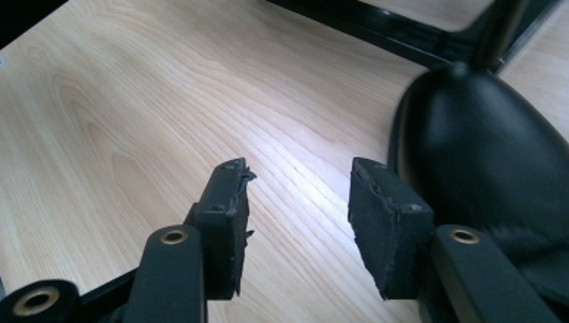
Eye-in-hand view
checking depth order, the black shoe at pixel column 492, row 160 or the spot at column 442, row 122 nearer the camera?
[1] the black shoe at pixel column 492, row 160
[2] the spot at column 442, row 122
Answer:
1
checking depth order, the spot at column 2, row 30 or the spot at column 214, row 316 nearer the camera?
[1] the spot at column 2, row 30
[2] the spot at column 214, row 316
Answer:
2
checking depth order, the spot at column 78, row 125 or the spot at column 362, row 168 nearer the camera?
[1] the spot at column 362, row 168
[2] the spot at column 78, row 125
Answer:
1
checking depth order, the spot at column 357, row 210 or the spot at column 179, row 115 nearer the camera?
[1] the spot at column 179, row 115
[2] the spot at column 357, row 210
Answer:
2
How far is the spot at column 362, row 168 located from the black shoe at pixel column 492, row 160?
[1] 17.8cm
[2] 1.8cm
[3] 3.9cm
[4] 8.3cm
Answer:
4
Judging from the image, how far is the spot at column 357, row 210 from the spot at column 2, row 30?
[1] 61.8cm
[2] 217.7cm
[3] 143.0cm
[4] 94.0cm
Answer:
1
